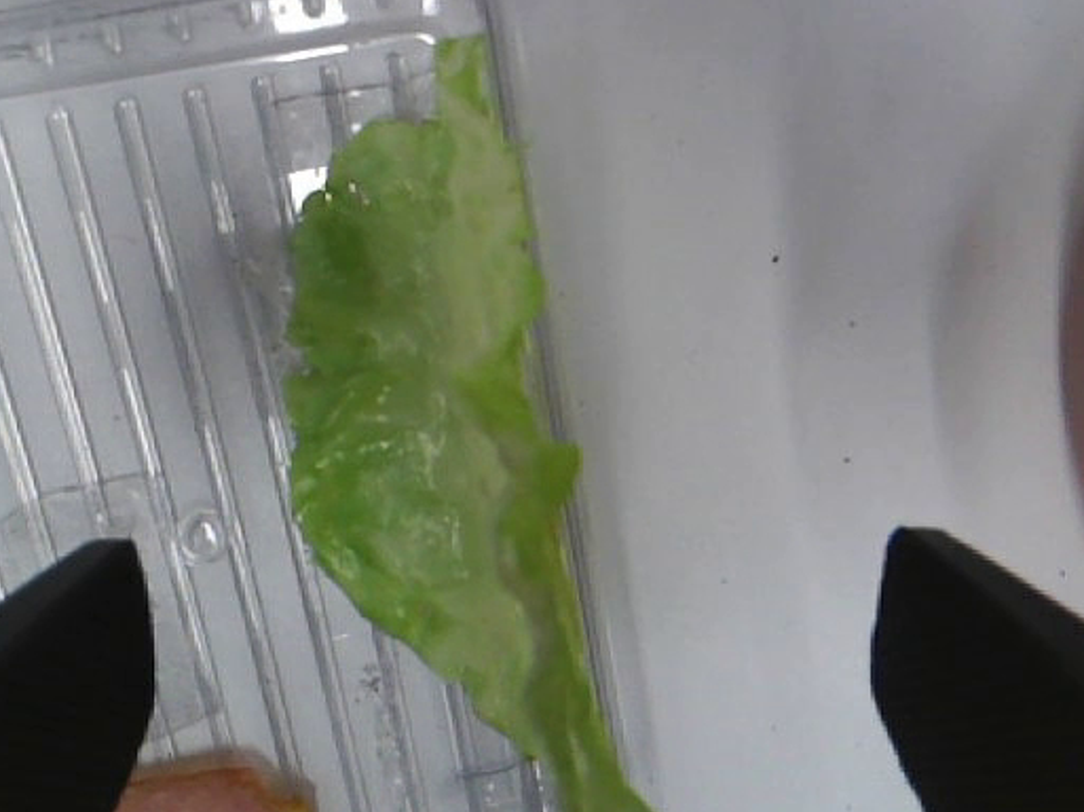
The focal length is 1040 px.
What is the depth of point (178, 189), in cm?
17.5
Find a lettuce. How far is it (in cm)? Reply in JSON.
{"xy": [421, 447], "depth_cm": 17.2}
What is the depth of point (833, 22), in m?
0.172
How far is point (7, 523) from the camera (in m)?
0.188
